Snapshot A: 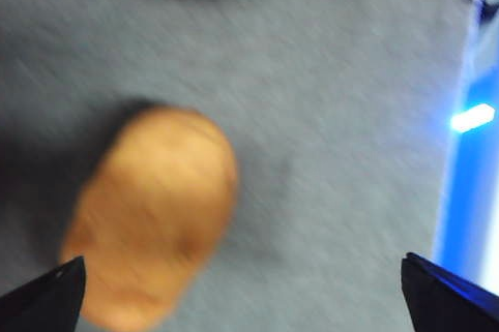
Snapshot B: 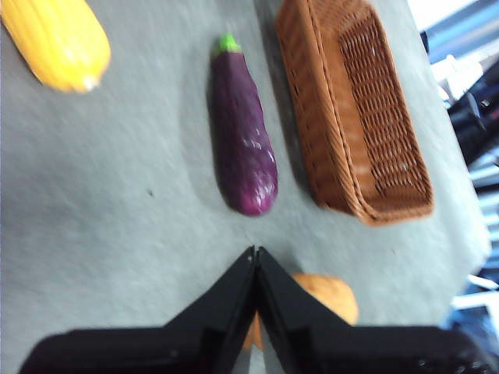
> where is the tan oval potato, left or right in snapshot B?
Right.
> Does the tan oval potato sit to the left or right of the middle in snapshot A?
Left.
